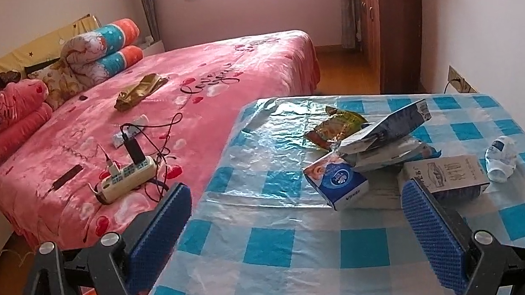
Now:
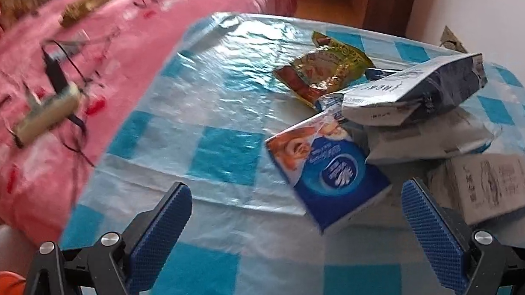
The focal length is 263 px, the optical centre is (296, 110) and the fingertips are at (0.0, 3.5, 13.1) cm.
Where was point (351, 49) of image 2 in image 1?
[350, 113]
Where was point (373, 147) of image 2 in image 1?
[356, 163]
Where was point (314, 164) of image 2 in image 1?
[327, 176]
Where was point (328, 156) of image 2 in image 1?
[334, 171]
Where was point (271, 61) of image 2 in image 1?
[302, 129]
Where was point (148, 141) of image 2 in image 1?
[233, 182]
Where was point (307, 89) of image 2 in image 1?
[325, 143]
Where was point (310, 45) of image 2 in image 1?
[325, 115]
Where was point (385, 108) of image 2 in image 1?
[358, 143]
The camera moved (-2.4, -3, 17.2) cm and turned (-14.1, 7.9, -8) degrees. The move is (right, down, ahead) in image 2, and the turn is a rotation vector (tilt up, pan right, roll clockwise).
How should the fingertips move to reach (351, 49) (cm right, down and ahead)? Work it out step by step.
In image 1: (350, 113)
Lens distortion: small
Without the rotation = (350, 113) rotated by (14.1, -7.9, 8) degrees = (317, 53)
Disparity in x = 317 - 351 = -34 px
Pixels from centre = 317 - 296 = 21 px
Depth = (focal length · move right - pixels from centre · move ahead) / disparity = (263 · (-2.4) - 21 · 17.2) / (-34) = (-631.2 - 361.2) / (-34) = -992.4 / (-34) = 29.2 cm
Right of the camera ≈ 6.3 cm
Down from the camera ≈ -7.0 cm
From the fingertips = (right, down, depth) - fingertips = (6.3, -7.0, 29.2) - (0.0, 3.5, 13.1) = (6.3, -10.5, 16.1) cm
Between the fingers? no
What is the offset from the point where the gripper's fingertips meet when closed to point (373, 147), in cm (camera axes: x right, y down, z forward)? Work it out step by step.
In image 1: (356, 163)
Lens distortion: small
Without the rotation = (356, 163) rotated by (14.1, -7.9, 8) degrees = (315, 102)
Disparity in x = 315 - 373 = -58 px
Pixels from centre = 315 - 296 = 19 px
Depth = (focal length · move right - pixels from centre · move ahead) / disparity = (263 · (-2.4) - 19 · 17.2) / (-58) = (-631.2 - 326.8) / (-58) = -958 / (-58) = 16.5 cm
Right of the camera ≈ 5.0 cm
Down from the camera ≈ 2.5 cm
From the fingertips = (right, down, depth) - fingertips = (5.0, 2.5, 16.5) - (0.0, 3.5, 13.1) = (5.0, -1.0, 3.4) cm
Between the fingers? no
